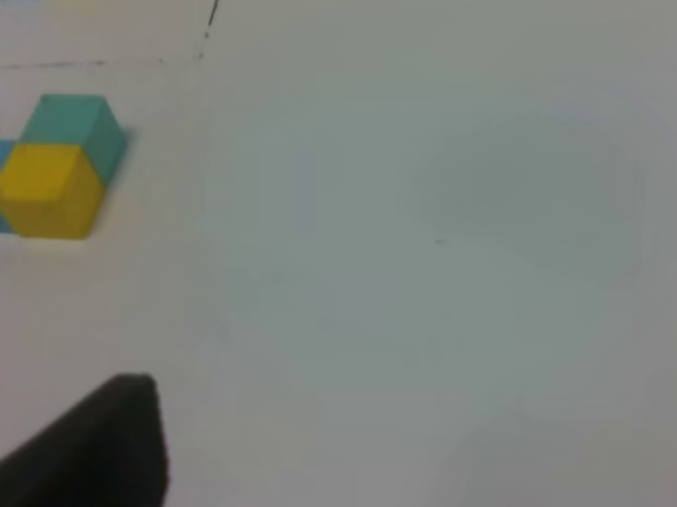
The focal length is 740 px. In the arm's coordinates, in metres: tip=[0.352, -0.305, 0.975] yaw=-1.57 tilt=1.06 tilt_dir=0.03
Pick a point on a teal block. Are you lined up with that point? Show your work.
Teal block: at (75, 123)
Where the gripper would land if it went straight down: below the image
Offset right in the image ≈ -0.167 m
Offset up in the image ≈ 0.217 m
Image right, in the arm's axes = (cos(yaw), sin(yaw)) = (cos(-1.57), sin(-1.57)) = (0.001, -1.000)
Image up, in the arm's axes = (-sin(yaw), cos(yaw)) = (1.000, 0.001)
Move = offset right · image right + offset up · image up = -0.167 · (0.001, -1.000) + 0.217 · (1.000, 0.001) = (0.217, 0.167) m
Goal = tip + move = (0.352, -0.305) + (0.217, 0.167) = (0.569, -0.138) m
Distance to move = √(0.217² + 0.167²) = 0.274 m
Lined up (within 0.02 m)? 0.274 ≥ 0.02, so no
